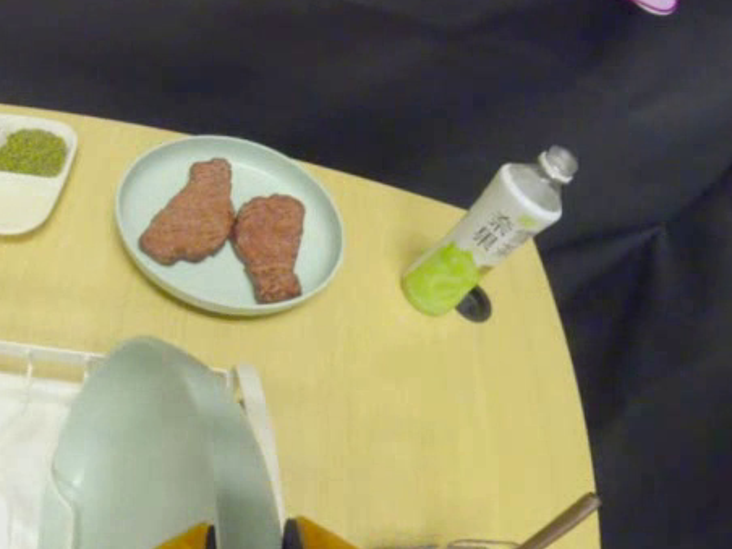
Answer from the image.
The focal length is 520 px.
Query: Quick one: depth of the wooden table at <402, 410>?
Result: 17.5 inches
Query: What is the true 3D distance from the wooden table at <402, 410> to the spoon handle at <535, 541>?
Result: 8.0 inches
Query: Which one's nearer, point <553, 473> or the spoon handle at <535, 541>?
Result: The spoon handle at <535, 541>
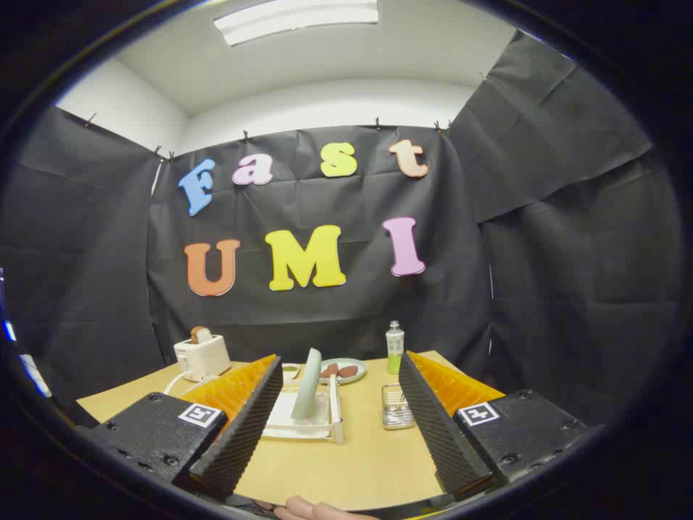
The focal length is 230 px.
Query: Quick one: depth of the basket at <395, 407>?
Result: 15.2 inches
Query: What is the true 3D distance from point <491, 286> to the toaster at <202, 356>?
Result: 50.3 inches
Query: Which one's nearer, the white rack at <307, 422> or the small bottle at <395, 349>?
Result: The white rack
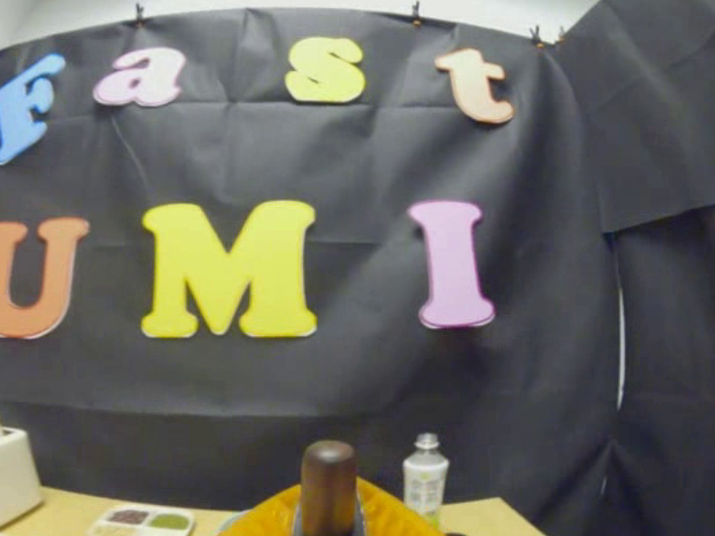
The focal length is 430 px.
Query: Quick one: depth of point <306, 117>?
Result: 36.0 inches
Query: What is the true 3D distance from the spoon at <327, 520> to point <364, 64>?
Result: 44.0 inches
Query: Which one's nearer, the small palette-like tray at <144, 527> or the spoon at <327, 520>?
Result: The spoon
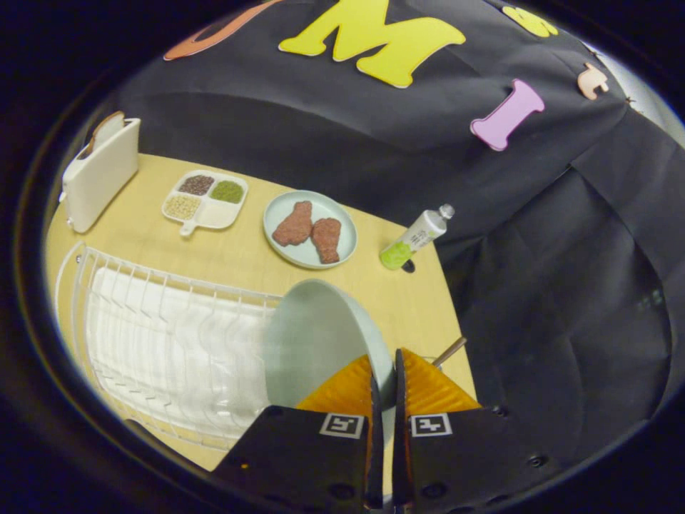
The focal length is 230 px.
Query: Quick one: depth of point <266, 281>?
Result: 15.6 inches
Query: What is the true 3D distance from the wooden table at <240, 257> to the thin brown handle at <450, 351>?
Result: 15.6 inches
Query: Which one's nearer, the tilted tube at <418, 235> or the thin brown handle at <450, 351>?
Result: The thin brown handle
